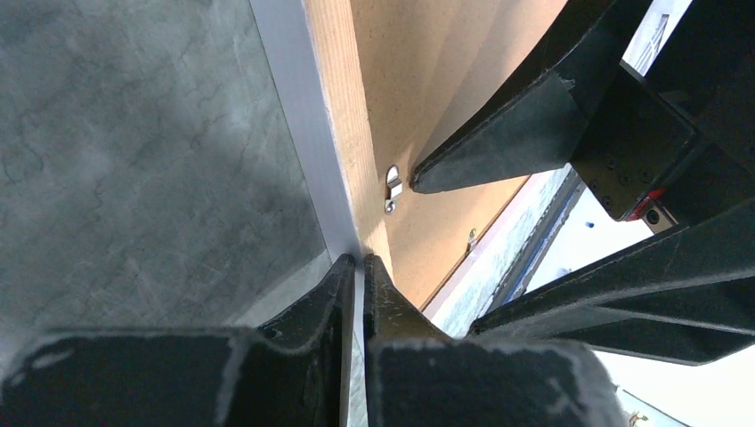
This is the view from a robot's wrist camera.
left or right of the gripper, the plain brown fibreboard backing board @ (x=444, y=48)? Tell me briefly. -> Looks like right.
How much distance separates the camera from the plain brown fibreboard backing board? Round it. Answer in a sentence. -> The depth is 16 centimeters.
